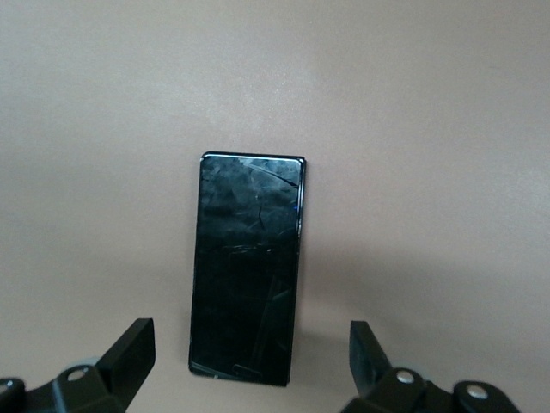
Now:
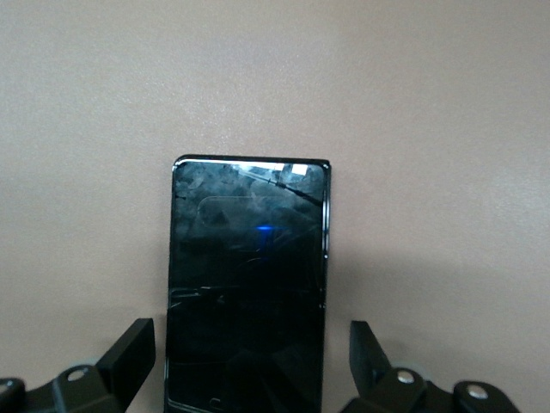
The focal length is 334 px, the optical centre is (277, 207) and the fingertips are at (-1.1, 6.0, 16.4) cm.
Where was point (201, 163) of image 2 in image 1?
[219, 157]
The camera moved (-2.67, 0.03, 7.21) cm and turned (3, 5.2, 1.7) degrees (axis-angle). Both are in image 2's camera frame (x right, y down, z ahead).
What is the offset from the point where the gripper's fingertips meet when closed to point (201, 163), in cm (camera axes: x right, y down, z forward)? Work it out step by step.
Same point in image 1: (219, 157)
Lens distortion: small
With the camera's turn undone = (219, 157) rotated by (-3, -5.2, -1.7) degrees = (186, 176)
Shift in x = 186 - 201 = -15 px
Pixels from centre = 186 - 277 = -91 px
Depth = (focal length × move right - pixels from centre × move ahead) / shift = (334 × (-2.67) - (-91) × 7.21) / (-15) = (-891.78 - (-656.11)) / (-15) = -235.67 / (-15) = 15.7 cm
Right of the camera = (x - centre x) × depth / focal length = (201 - 277) × 15.7 / 334 = -3.6 cm
Down from the camera = (y - centre y) × depth / focal length = (163 - 207) × 15.7 / 334 = -2.1 cm
Offset = (right, down, depth) - fingertips = (-3.6, -2.1, 15.7) - (-1.1, 6.0, 16.4) = (-2.5, -8.1, -0.7) cm
Between the fingers? no
